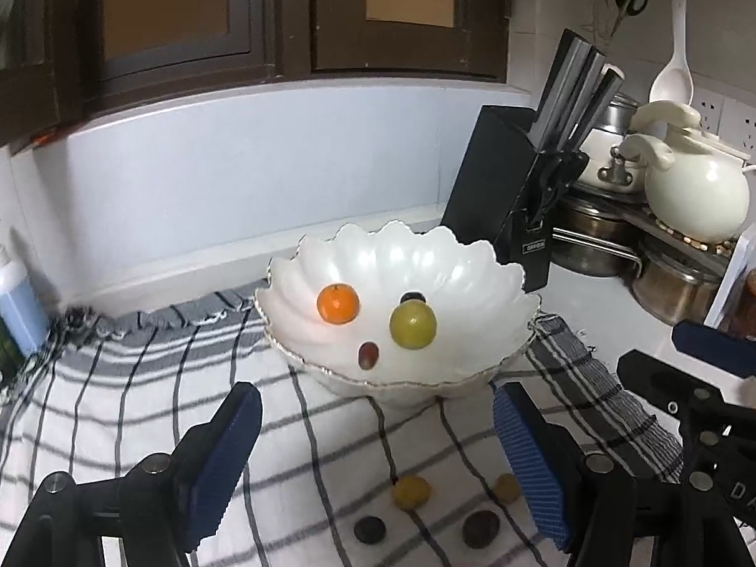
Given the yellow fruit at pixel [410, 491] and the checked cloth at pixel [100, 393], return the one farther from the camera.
The checked cloth

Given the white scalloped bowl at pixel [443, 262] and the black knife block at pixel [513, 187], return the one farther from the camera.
The white scalloped bowl

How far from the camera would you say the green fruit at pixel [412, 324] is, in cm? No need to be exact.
Approx. 37 cm

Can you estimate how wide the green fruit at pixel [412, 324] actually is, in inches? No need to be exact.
Approx. 2 in

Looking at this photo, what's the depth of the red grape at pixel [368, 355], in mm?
Approx. 358 mm

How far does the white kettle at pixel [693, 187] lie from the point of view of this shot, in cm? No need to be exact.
Approx. 32 cm

